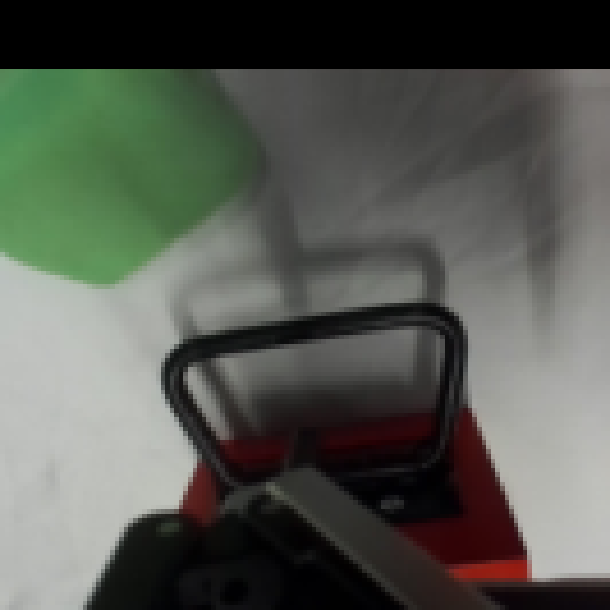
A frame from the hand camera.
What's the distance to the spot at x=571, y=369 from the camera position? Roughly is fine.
approx. 0.22 metres
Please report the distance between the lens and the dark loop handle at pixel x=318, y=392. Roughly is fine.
approx. 0.23 metres
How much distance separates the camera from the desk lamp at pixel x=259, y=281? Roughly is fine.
no desk lamp in view
